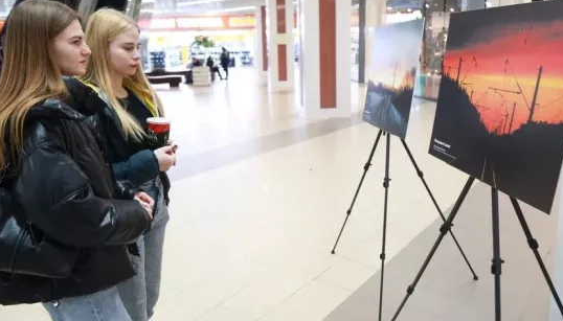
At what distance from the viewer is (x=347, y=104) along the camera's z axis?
9.31m

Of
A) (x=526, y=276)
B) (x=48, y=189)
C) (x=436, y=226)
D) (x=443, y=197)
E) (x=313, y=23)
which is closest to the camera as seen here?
(x=48, y=189)

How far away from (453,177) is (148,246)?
404 cm

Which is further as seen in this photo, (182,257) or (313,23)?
(313,23)

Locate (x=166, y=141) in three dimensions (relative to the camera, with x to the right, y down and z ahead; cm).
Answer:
(-40, -7, 168)

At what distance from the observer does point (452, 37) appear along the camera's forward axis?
1.92 meters

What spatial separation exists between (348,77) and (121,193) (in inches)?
322

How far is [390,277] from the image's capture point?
293 centimetres

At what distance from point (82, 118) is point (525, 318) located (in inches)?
92.5

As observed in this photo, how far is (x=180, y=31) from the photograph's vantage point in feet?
99.6

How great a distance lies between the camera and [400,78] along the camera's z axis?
99.4 inches

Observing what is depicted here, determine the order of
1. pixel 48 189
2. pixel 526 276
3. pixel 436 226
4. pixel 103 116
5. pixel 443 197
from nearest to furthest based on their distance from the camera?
pixel 48 189
pixel 103 116
pixel 526 276
pixel 436 226
pixel 443 197

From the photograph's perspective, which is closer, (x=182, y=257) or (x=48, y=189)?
(x=48, y=189)

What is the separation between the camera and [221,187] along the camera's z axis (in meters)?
4.88

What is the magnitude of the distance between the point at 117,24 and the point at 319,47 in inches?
303

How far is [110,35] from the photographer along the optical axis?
168 centimetres

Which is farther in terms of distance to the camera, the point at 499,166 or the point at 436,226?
the point at 436,226

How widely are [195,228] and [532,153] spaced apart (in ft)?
9.29

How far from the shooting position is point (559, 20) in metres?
1.41

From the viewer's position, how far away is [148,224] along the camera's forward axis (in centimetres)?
132

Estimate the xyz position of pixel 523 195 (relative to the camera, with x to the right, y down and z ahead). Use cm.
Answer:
(75, 11, 149)

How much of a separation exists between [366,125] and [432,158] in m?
2.39

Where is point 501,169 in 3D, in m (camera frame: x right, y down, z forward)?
(0.72, 0.03, 1.58)
